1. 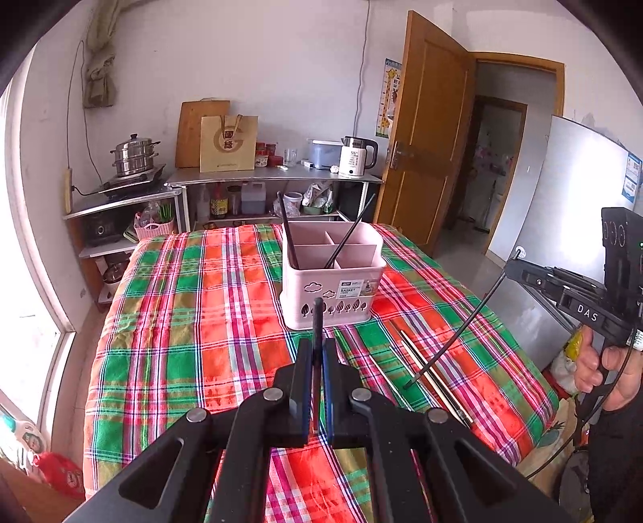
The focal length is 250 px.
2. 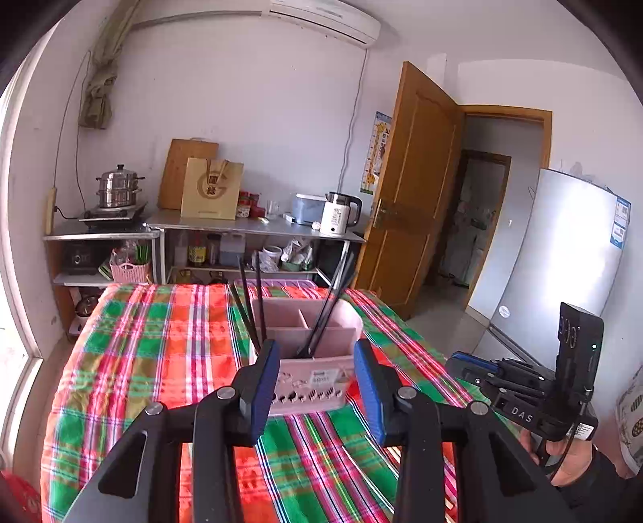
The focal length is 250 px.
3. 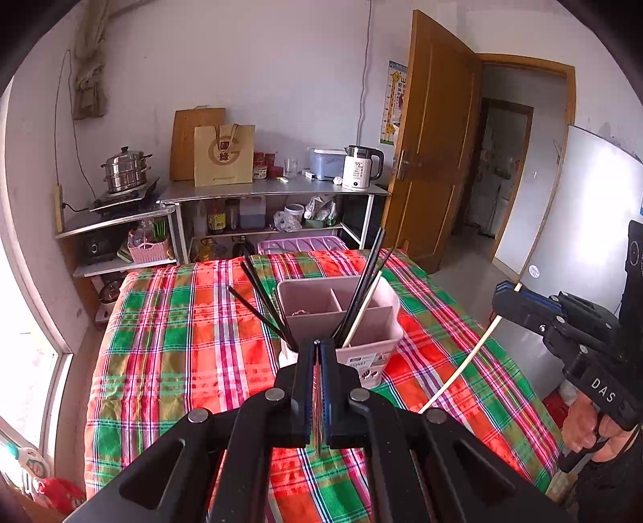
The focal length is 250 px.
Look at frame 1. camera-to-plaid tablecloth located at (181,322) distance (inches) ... 14
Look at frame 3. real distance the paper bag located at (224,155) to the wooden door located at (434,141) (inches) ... 49
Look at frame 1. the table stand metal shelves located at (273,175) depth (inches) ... 47
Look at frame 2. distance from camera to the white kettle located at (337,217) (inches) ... 52
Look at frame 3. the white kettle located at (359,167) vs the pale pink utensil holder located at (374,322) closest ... pale pink utensil holder
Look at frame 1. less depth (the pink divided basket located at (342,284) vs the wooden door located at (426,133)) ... pink divided basket
